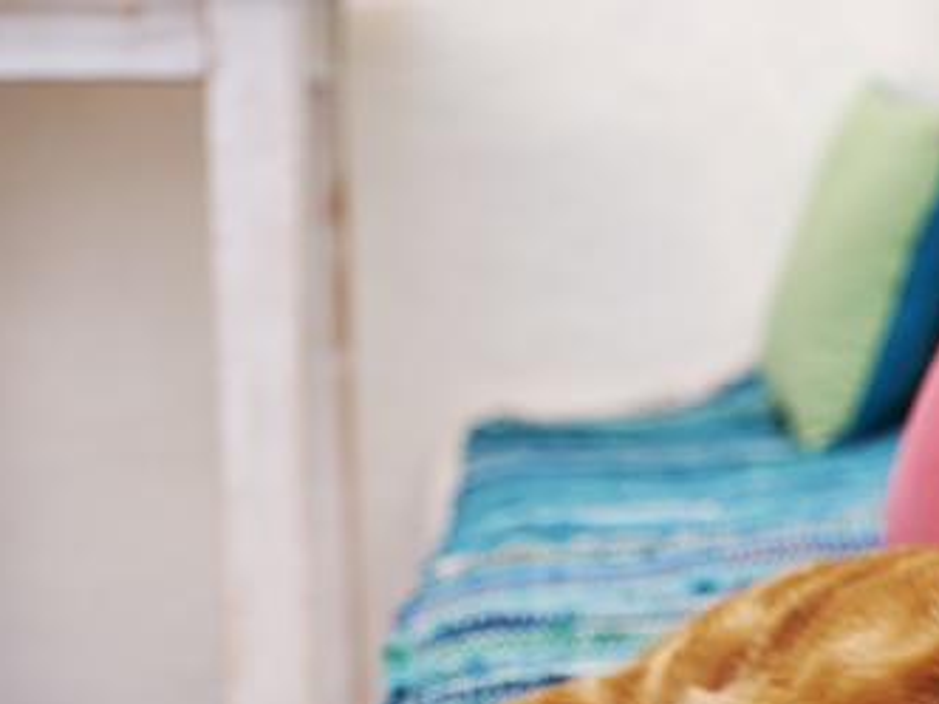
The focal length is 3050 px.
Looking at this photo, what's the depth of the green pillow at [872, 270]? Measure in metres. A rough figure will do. 2.8
